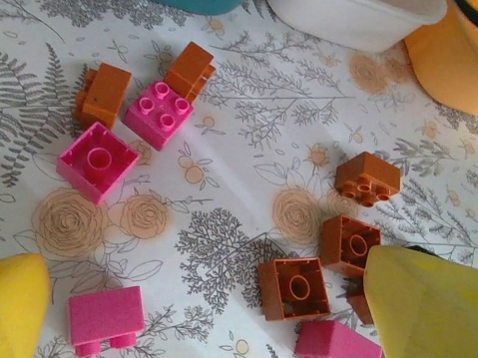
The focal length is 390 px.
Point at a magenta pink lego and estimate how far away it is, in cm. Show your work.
Location: (157, 116)
Edge pixels: (139, 135), (174, 93)
Span in the image = sqrt((174 - 139)^2 + (135 - 93)^2) = 55 px
Physical span: about 3.5 cm
Distance from the camera = focal length * physical span / span in the image = 390 * 3.5 / 55 = 24.8 cm
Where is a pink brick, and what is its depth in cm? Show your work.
Location: (108, 315)
Edge pixels: (70, 328), (143, 316)
Span in the image = sqrt((143 - 70)^2 + (328 - 316)^2) = 74 px
Physical span: about 3.1 cm
Distance from the camera = focal length * physical span / span in the image = 390 * 3.1 / 74 = 16.3 cm
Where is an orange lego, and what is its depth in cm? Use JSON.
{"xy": [367, 179], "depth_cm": 26.5}
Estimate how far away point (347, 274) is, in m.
0.247
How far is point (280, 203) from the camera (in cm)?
26.5
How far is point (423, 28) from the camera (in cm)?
37.0
